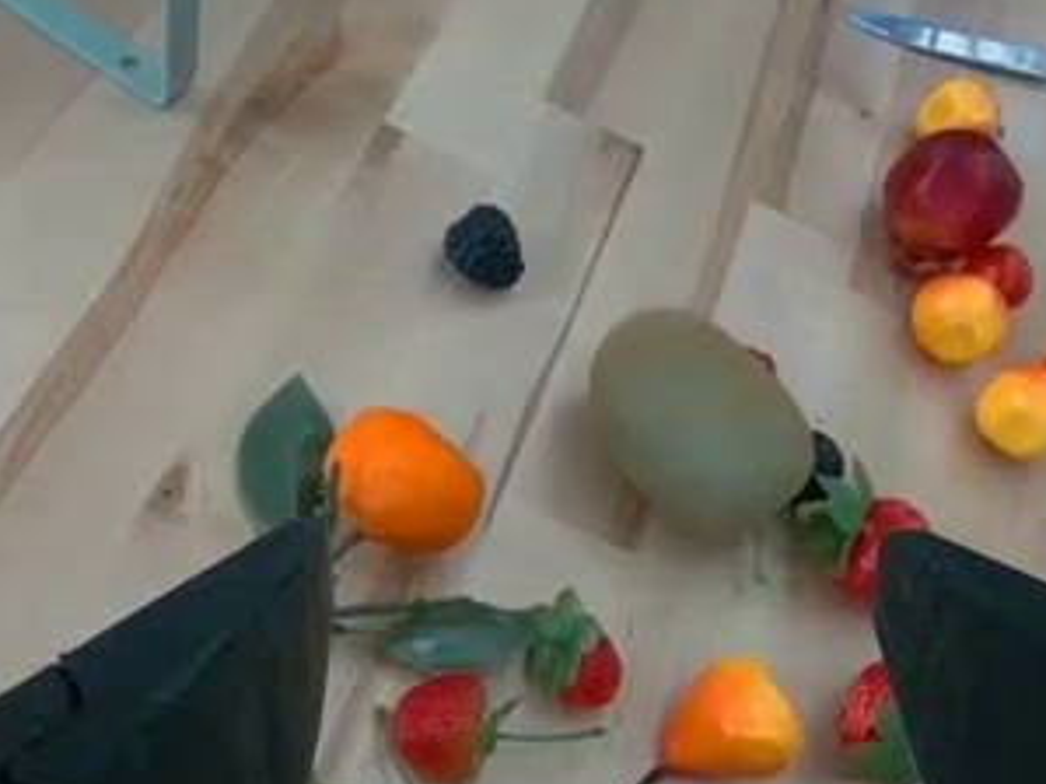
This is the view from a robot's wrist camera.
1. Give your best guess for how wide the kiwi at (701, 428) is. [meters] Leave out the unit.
0.072
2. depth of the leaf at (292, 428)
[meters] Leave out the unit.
0.321
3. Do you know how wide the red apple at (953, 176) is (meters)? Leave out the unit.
0.049
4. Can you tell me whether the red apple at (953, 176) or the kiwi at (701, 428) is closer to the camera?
kiwi
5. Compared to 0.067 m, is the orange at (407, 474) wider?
No
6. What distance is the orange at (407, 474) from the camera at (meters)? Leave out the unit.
0.287
